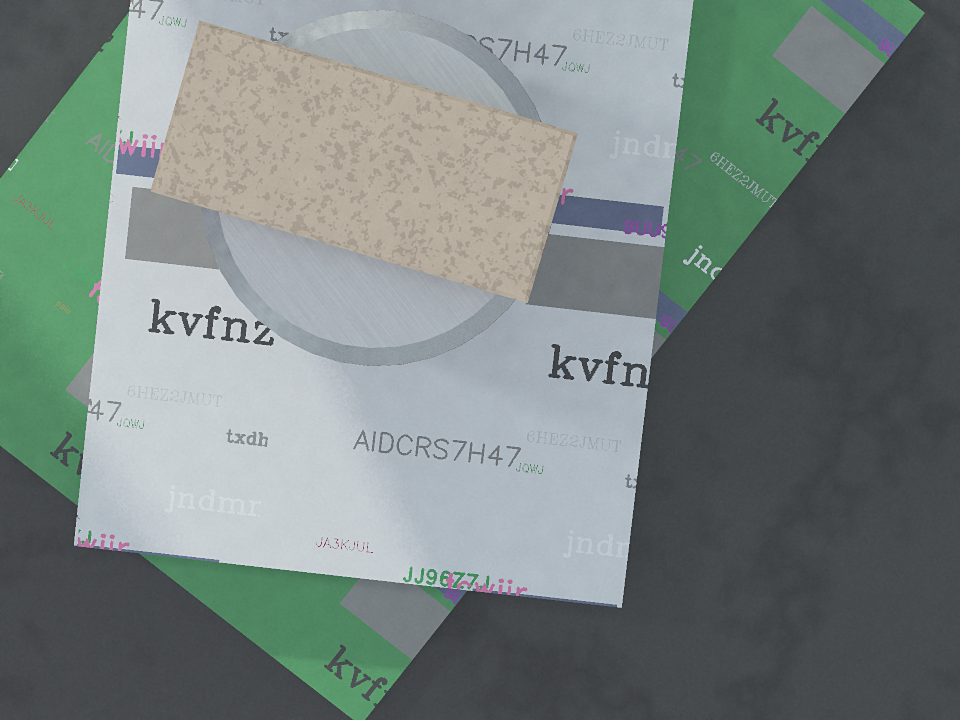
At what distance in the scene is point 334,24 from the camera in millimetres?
496

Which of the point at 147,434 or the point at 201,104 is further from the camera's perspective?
the point at 147,434

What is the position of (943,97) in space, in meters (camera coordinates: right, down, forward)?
(0.121, -0.069, 0.627)

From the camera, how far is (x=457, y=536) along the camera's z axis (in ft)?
2.005

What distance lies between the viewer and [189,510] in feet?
2.004

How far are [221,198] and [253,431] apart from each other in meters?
0.153

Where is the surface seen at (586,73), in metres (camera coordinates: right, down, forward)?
(0.027, -0.072, 0.604)

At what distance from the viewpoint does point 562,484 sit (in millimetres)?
610

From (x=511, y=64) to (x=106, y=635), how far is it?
185mm

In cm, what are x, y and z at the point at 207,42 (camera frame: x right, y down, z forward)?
(-5.3, -6.1, 46.3)

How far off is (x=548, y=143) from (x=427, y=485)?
0.545 ft

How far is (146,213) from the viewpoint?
60.6 cm

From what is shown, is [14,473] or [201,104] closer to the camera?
[201,104]

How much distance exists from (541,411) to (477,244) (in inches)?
5.87

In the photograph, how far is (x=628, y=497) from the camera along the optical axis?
0.610m

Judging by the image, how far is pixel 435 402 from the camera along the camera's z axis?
0.609 metres

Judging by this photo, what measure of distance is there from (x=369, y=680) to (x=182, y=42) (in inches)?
6.75

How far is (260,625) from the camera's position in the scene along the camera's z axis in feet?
2.055

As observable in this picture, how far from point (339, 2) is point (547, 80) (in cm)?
5.6

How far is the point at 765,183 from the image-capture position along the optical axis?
2.031 ft
